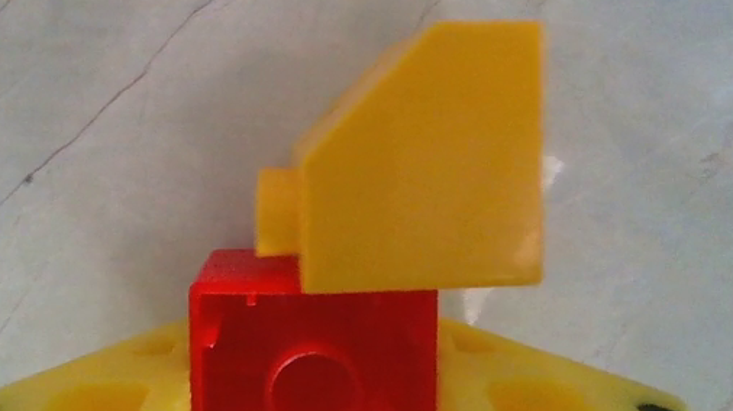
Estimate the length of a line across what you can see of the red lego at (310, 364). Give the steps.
True span ~ 3.1 cm
Edges: (191, 364), (435, 364)
Span in pixels = 435 - 191 = 244 px
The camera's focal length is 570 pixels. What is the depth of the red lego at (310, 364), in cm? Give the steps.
Depth = focal length * true span / span in pixels = 570 * 3.1 / 244 = 7.2 cm
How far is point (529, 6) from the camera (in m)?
0.10
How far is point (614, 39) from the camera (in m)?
0.10
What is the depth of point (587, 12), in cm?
9.9
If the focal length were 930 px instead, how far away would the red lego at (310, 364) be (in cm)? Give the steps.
Depth = focal length * true span / span in pixels = 930 * 3.1 / 244 = 11.8 cm
